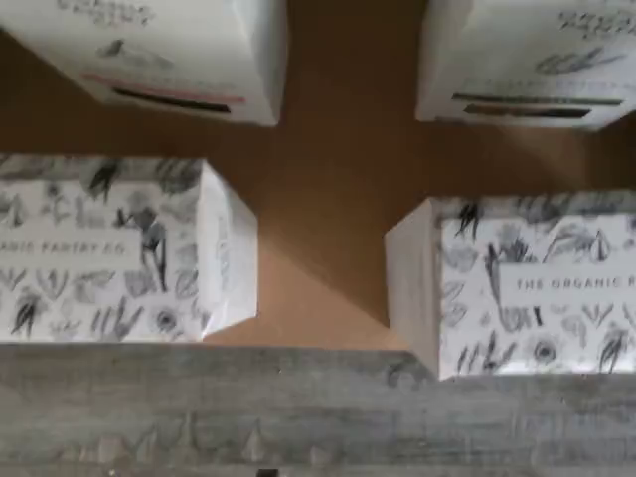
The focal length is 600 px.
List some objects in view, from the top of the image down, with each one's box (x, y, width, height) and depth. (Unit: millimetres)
1. white patterned box: [416, 0, 220, 130]; 289 mm
2. white patterned box: [0, 0, 288, 126]; 281 mm
3. white patterned box: [0, 155, 257, 187]; 207 mm
4. white patterned box: [386, 191, 250, 189]; 206 mm

